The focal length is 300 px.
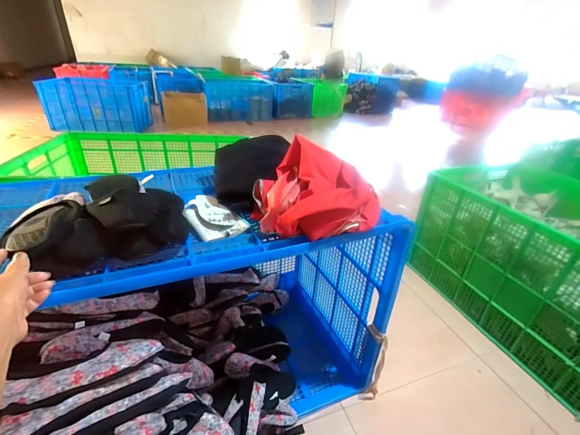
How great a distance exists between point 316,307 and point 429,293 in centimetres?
54.9

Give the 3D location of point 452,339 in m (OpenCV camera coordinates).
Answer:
(0.686, 0.516, 1.251)

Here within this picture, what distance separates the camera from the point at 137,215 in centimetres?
49.7

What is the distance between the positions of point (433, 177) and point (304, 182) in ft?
3.449

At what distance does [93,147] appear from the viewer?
65.52 inches

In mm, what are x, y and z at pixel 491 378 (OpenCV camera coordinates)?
(732, 583, 1076)

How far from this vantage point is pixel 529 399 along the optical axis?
3.345 ft

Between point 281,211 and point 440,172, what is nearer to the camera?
point 281,211

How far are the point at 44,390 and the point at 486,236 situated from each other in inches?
58.29

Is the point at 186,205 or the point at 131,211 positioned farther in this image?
the point at 186,205

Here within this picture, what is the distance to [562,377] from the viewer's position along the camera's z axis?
3.373 ft

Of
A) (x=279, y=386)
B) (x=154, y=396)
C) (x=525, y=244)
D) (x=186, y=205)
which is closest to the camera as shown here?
(x=154, y=396)

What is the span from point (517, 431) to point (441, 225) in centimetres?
83.0

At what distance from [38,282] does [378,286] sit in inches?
29.88

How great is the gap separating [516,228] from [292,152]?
984 millimetres

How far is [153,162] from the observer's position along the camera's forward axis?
1784mm

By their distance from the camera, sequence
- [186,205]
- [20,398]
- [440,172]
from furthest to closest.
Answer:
1. [440,172]
2. [186,205]
3. [20,398]

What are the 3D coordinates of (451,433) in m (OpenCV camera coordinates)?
(0.505, 0.675, 0.928)

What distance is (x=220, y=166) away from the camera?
30.89 inches

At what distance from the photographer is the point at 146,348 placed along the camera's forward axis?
0.546 m

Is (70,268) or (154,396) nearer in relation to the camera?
(70,268)

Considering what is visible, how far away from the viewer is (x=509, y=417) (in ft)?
3.191

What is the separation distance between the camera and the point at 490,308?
4.181 feet
